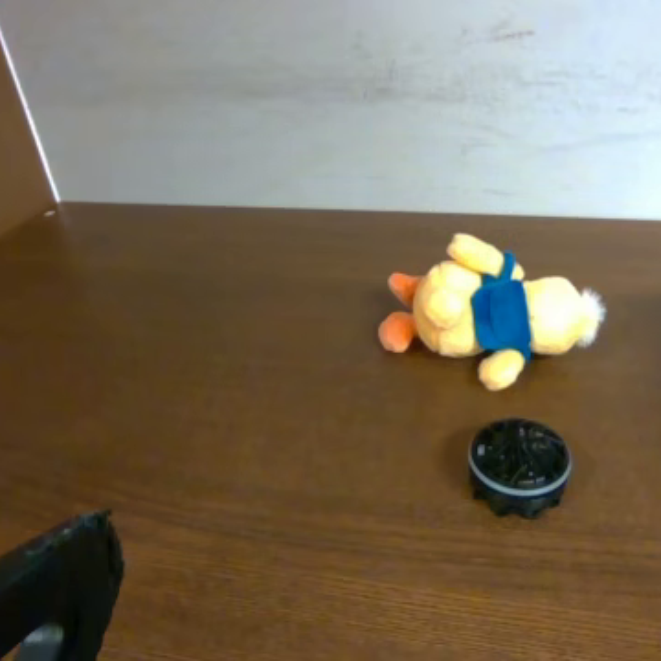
If you covered the half of the photo that doesn't show the blue shirt near [498, 300], which half would stay visible, right or left?
a. right b. left
a. right

Where would you grab the blue shirt near [498, 300], its right or left side, to pull it out toward the nearest side edge of the image?
a. left b. right
b. right

